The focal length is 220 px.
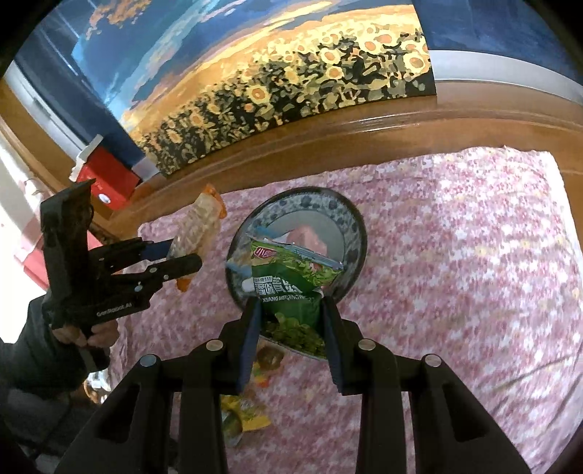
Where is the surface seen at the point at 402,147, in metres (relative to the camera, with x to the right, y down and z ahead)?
(0.129, -0.114, 0.224)

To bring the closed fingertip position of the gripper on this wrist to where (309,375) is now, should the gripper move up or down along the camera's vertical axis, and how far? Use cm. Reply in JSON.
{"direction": "down", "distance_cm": 8.8}

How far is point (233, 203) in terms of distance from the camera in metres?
0.342

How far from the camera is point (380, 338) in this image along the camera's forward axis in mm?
176

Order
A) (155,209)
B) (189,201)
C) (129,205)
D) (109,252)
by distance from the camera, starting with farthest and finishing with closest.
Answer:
(129,205) > (155,209) > (189,201) > (109,252)

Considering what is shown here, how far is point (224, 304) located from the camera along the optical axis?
0.895ft

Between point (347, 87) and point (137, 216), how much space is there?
21.66 inches

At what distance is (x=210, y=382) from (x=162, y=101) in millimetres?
379

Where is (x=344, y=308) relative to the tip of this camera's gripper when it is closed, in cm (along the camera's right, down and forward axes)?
(4.9, 2.5, 7.7)

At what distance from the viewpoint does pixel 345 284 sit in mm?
211

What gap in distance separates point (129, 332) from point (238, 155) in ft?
1.252

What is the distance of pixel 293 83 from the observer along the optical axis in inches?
8.78

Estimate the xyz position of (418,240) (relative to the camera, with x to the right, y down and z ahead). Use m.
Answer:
(0.129, -0.004, 0.204)

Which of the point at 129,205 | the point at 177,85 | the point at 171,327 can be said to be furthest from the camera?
the point at 129,205

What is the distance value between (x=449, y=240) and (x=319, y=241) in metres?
0.138

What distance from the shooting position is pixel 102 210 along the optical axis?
535 mm

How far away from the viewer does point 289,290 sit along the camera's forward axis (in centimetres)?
11.2

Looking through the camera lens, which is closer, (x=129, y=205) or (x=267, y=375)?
(x=267, y=375)

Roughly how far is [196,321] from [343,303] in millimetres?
201

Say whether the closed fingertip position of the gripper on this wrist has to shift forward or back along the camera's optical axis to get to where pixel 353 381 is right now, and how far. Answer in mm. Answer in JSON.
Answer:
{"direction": "back", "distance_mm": 65}

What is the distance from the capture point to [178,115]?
27.9cm

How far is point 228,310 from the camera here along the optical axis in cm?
26.5

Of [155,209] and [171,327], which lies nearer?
[171,327]

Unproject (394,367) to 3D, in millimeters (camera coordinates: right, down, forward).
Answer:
(35, 42, 62)

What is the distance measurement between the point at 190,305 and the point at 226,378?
268 mm

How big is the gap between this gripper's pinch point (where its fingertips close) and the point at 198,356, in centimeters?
6.9

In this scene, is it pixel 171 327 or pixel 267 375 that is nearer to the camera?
pixel 267 375
